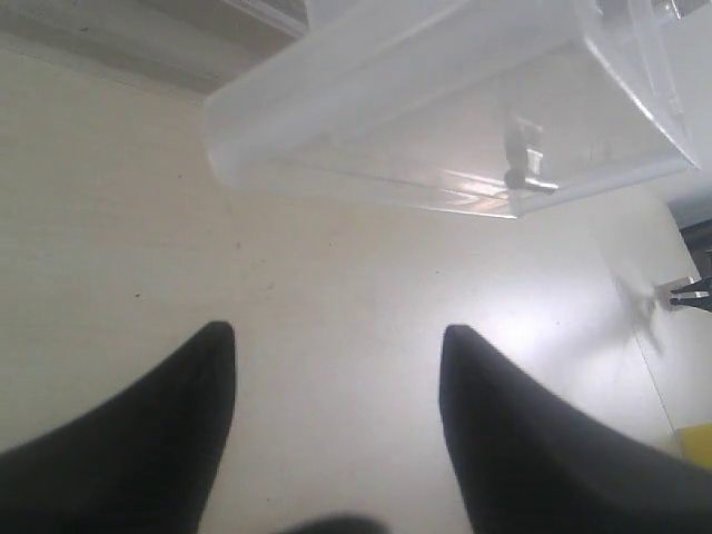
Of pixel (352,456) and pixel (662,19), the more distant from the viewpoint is pixel (662,19).
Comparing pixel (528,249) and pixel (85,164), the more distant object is pixel (528,249).
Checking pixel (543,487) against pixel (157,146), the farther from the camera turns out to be pixel (157,146).
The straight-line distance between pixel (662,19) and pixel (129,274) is 35.4 centimeters.
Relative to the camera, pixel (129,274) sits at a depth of 24.6 centimeters.
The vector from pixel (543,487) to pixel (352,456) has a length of 25.1 centimeters.
